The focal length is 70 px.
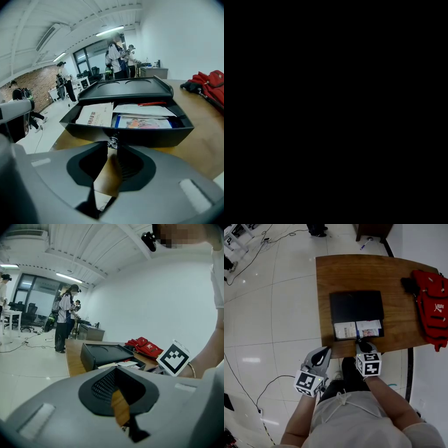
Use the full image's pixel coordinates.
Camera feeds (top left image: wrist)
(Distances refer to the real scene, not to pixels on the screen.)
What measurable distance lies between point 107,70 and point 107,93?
4.701 ft

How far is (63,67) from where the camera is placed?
1.644 m

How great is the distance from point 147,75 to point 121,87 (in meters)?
1.282

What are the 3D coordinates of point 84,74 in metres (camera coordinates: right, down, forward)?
(-1.710, -2.305, 3.552)

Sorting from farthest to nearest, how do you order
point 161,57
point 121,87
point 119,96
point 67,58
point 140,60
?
point 67,58 → point 140,60 → point 161,57 → point 121,87 → point 119,96

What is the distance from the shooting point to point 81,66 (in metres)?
3.559

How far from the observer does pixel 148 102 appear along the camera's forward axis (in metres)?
0.141

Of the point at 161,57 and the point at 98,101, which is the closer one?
the point at 98,101

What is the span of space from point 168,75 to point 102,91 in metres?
1.474

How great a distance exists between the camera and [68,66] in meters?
3.492

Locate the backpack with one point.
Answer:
(222, 94)

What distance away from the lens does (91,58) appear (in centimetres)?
314.9

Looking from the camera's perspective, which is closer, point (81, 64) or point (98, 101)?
point (98, 101)

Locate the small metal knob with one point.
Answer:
(112, 142)

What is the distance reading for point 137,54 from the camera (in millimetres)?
2335

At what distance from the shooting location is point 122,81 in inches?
9.14

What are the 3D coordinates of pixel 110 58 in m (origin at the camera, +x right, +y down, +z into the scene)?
(-0.046, -1.127, 1.149)

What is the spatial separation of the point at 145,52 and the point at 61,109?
3.908 metres

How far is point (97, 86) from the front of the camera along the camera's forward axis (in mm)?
236
